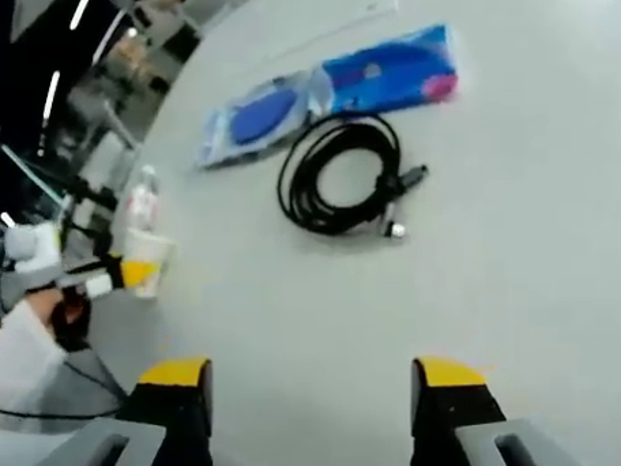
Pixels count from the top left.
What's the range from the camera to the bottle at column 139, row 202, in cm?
Approximately 42 centimeters.
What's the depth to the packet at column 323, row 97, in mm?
Approximately 268 millimeters.
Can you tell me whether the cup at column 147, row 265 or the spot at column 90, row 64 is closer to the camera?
The cup at column 147, row 265.
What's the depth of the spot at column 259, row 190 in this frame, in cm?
Approximately 30 centimeters.
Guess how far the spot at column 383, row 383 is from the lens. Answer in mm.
Approximately 162 millimeters.
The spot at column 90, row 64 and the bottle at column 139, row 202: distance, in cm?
Approximately 445 centimeters.
